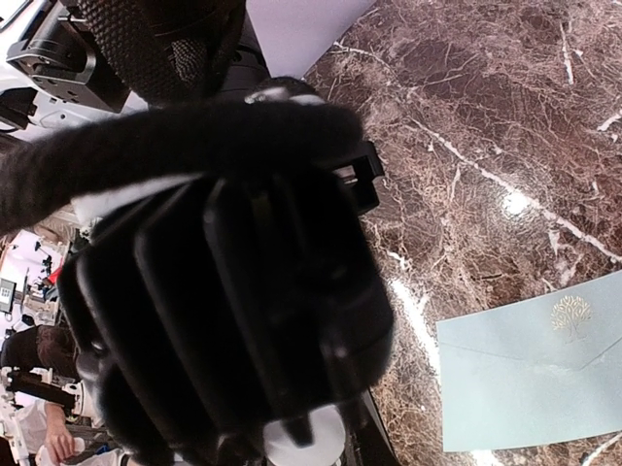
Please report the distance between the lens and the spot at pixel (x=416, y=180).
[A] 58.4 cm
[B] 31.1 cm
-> B
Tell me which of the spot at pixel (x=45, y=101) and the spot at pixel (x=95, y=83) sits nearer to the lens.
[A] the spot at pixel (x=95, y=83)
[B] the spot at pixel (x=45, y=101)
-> A
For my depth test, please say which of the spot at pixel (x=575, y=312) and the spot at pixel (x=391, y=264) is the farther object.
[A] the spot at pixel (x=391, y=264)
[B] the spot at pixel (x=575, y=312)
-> A
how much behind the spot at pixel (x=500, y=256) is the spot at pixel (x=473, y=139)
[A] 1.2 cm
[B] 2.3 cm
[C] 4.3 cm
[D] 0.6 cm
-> C
